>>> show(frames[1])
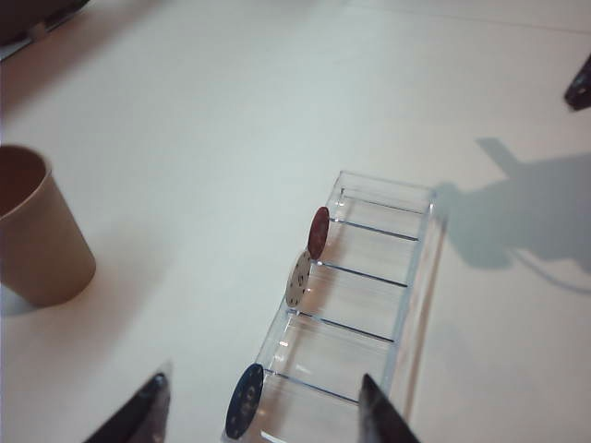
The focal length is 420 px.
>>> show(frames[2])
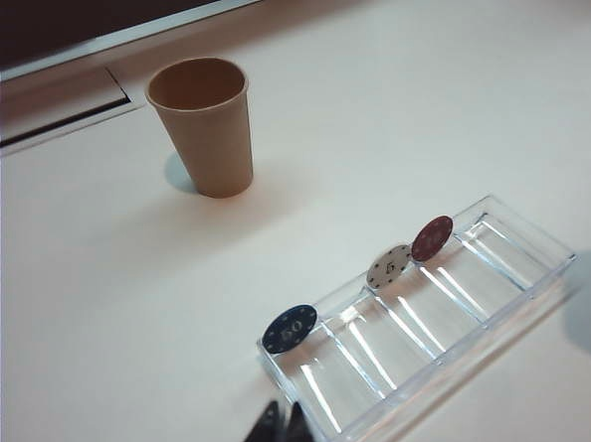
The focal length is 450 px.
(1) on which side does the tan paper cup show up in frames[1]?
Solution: Left.
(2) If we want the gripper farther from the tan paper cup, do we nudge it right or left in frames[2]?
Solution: Right.
